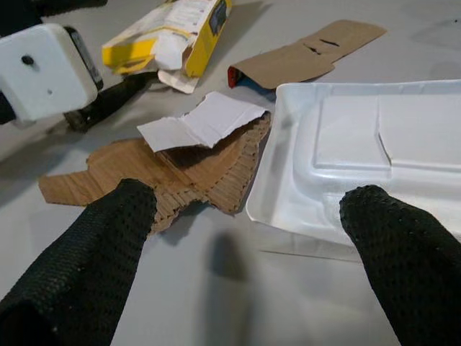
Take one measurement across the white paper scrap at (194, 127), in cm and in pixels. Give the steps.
True size ≈ 6.3 cm
Opposite edges: (151, 148), (248, 102)
Apparent size = sqrt((248 - 151)^2 + (148 - 102)^2) = 107 px
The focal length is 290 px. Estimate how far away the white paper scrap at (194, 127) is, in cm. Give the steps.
Depth = focal length * true size / apparent size = 290 * 6.3 / 107 = 17.1 cm
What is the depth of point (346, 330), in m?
0.10
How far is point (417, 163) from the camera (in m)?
0.12
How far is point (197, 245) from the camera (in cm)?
14.1
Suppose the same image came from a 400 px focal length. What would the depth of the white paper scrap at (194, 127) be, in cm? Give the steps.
Depth = focal length * true size / apparent size = 400 * 6.3 / 107 = 23.6 cm
